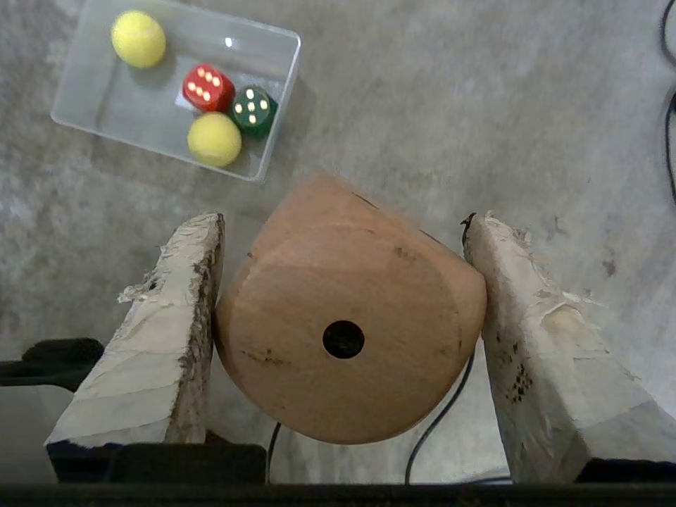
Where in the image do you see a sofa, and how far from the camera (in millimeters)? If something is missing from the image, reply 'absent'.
absent
How far away does the spot at [384, 189] sit from the point where this was shot? Answer in millimeters.
589mm
Does the box at [100, 105] sit beyond the 1000mm mark from the camera? If something is missing from the image, reply 'absent'.
no
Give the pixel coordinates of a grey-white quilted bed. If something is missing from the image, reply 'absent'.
absent
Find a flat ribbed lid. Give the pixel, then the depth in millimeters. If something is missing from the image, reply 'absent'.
absent
Camera-to-spot at [129, 167] range? Answer in millimeters.
589mm
